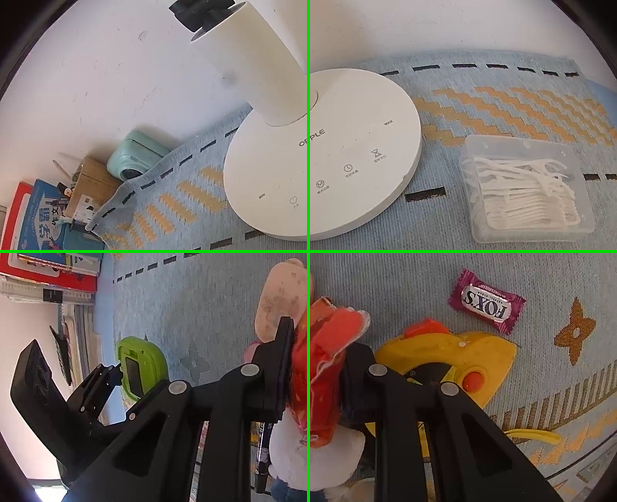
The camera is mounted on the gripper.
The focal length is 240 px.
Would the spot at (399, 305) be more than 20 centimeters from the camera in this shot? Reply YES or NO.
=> NO.
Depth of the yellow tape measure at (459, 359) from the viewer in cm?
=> 8.3
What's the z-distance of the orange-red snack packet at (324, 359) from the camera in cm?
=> 7.9
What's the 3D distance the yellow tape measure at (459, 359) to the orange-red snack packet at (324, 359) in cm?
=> 6.0
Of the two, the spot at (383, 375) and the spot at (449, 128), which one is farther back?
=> spot at (449, 128)
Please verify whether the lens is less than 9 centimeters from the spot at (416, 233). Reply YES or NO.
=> NO.
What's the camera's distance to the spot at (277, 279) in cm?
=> 14.9
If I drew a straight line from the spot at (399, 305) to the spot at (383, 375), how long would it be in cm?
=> 6.1
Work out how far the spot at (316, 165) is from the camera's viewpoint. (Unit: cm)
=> 14.5
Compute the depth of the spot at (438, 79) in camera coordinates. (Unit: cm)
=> 13.2
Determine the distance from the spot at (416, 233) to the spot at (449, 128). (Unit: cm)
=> 8.4
